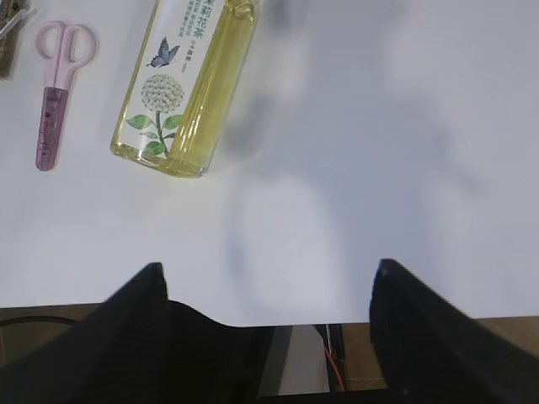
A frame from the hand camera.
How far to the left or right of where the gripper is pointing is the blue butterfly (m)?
Left 0.062 meters.
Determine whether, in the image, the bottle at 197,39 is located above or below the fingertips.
Above.
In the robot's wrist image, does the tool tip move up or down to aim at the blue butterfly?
Up.
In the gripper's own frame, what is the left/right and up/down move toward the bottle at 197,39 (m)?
Left 0.041 meters, up 0.049 meters.
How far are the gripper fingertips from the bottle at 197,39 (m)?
0.194 meters.
